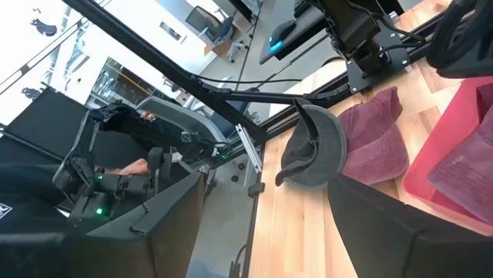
the maroon cap at (377, 162) forward distance from tips along the gripper's pointing direction (mm):
275
the hat at (313, 155) lateral offset from the jaws (mm; use signs: + is left):
-138
L/R of the maroon cap at (377, 162) w.r.t. gripper:
right
TCP approach offset of the hat at (313, 155) (mm):
390
